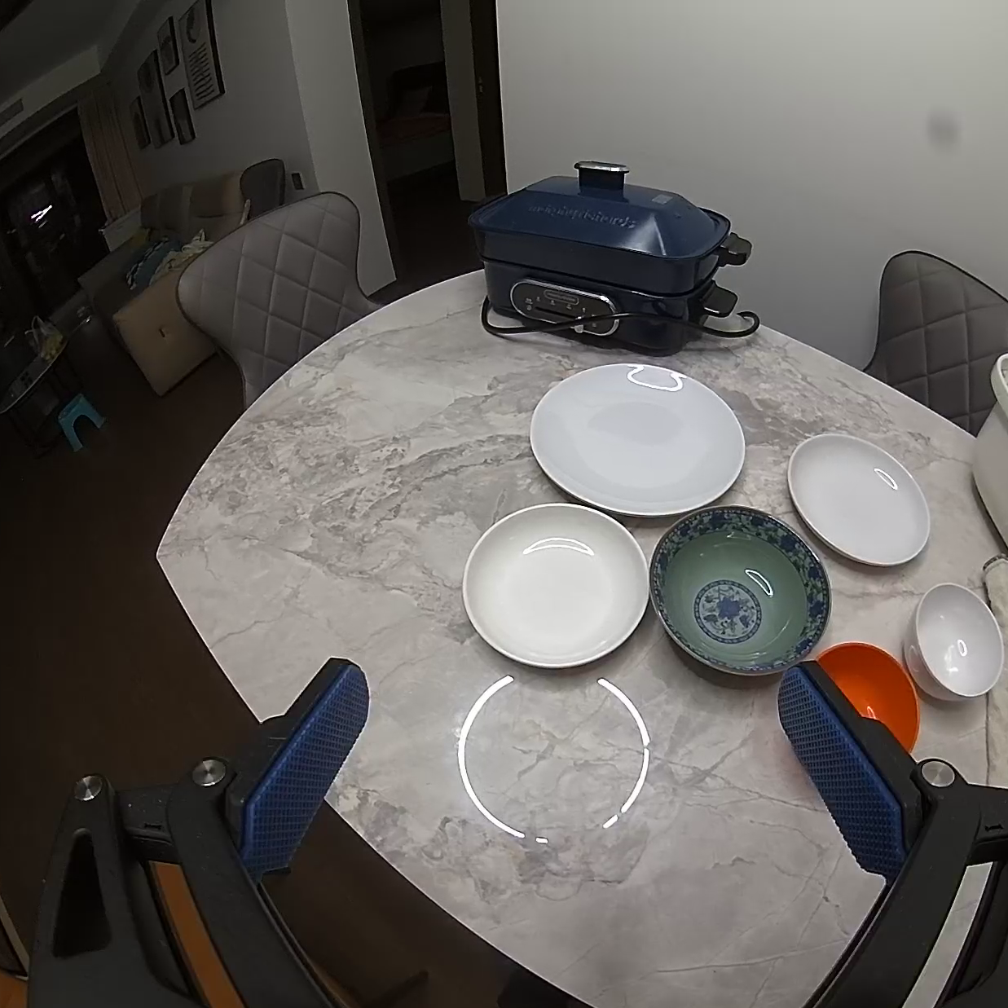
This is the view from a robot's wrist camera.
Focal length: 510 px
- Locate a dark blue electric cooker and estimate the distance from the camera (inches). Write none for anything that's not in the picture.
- x=605, y=253, 20.6 inches
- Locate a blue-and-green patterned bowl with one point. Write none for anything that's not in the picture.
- x=739, y=600
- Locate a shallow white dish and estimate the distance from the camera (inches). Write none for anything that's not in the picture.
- x=556, y=583, 17.1 inches
